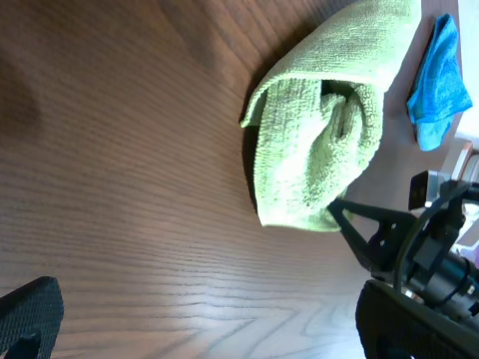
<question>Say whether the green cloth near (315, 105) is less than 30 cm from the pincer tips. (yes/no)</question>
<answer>yes</answer>
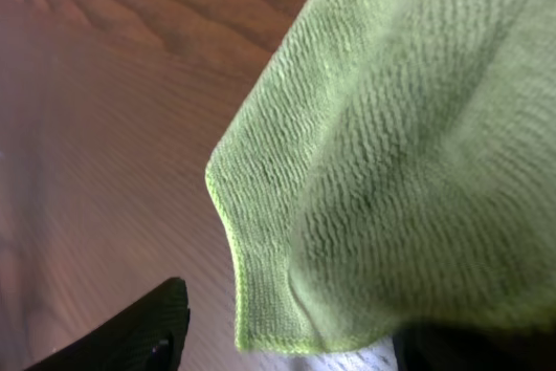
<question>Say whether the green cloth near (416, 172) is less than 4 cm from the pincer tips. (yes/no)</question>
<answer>no</answer>
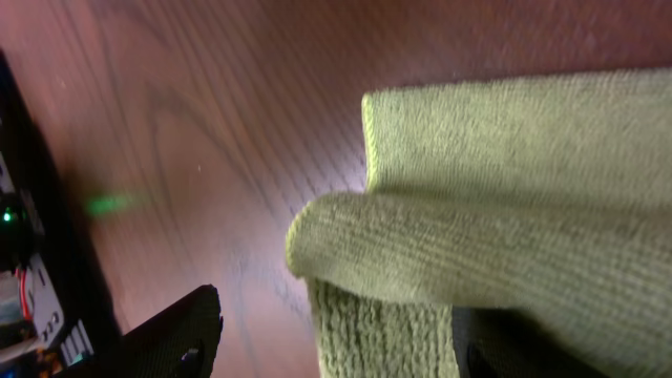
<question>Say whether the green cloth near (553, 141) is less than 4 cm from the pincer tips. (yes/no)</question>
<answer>no</answer>
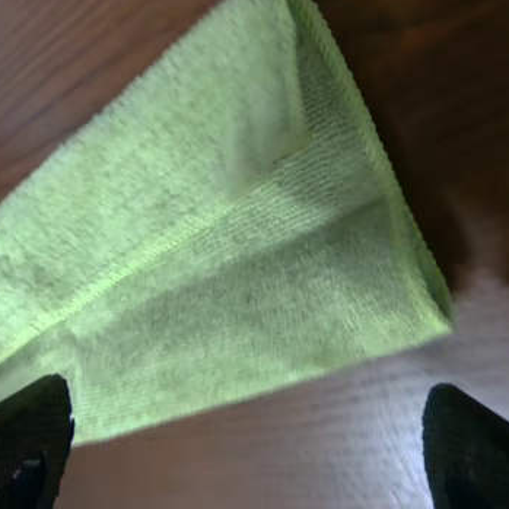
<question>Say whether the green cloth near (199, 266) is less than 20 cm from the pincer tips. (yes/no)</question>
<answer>yes</answer>
